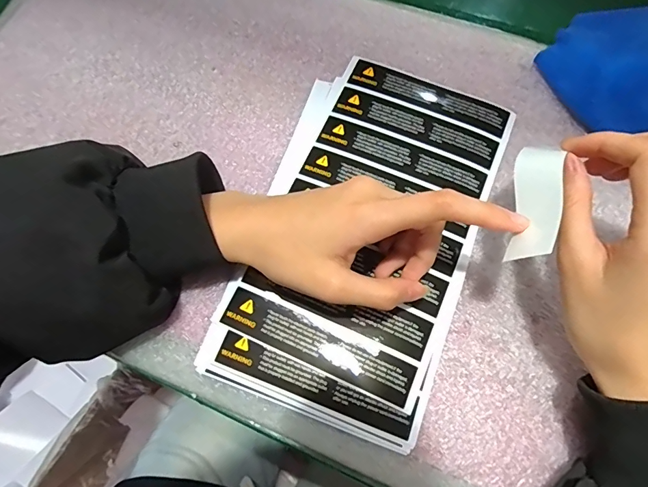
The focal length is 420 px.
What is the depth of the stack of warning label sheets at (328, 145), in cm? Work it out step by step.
Edge pixels: (433, 82), (300, 412)
Real size ~ 23.6 cm
Size in the image = sqrt((433 - 300)**2 + (412 - 82)**2) = 356 px
Depth = focal length * real size / size in the image = 420 * 23.6 / 356 = 27.8 cm
